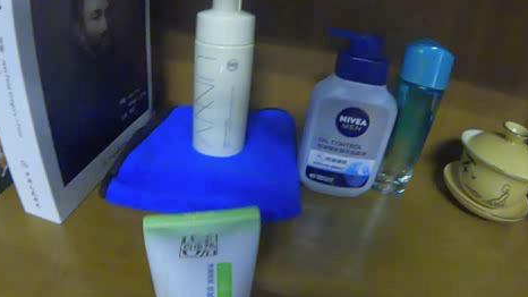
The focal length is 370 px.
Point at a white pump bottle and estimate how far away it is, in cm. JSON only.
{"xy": [223, 61], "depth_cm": 24.4}
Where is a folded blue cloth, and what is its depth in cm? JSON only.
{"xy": [205, 177], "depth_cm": 25.2}
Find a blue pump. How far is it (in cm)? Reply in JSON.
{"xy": [349, 124], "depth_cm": 23.2}
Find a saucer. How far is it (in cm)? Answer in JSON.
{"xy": [482, 210], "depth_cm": 23.8}
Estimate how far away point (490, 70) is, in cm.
26.3
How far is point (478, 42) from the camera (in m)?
0.25
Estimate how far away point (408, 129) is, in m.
0.24
